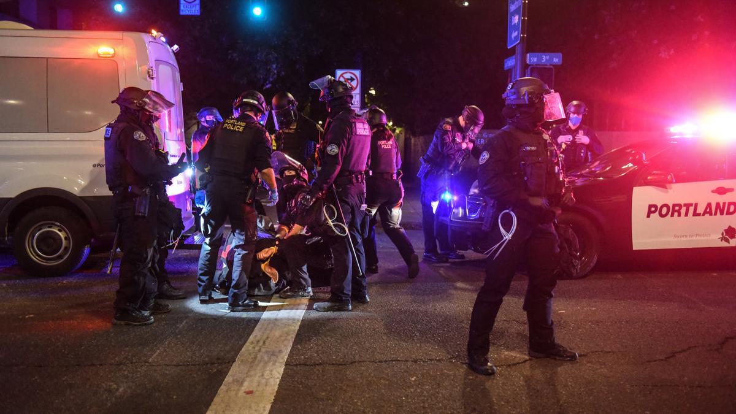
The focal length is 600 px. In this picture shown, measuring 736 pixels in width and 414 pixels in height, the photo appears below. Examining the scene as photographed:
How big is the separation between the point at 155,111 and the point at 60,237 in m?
2.49

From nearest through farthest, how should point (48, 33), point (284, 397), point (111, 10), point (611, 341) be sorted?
1. point (284, 397)
2. point (611, 341)
3. point (48, 33)
4. point (111, 10)

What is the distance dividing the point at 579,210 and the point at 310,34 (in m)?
12.2

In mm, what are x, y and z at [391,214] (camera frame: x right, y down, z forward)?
(251, 80, 6527)

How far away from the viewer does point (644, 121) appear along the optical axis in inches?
768

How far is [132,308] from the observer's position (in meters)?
4.89

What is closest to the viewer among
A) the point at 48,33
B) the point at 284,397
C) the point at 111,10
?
the point at 284,397

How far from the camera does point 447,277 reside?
6.68 metres

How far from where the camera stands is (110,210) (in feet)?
21.1

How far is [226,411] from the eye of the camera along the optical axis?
11.1 feet

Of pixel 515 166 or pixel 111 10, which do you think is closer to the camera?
pixel 515 166

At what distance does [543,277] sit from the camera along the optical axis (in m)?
3.95

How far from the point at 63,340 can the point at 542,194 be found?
12.0 feet

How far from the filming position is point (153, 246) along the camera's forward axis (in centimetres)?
495

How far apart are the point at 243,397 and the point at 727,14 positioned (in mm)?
14080

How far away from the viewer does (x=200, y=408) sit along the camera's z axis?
3422 mm

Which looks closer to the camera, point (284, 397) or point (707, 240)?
point (284, 397)

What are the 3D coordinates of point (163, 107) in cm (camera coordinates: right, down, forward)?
(-170, -83, 498)

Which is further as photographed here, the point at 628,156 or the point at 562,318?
the point at 628,156

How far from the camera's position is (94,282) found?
6.38 m

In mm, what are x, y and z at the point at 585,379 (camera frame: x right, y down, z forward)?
(1386, 1102, 3814)

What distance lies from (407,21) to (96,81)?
45.2 feet

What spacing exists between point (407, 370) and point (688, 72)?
15.1 metres
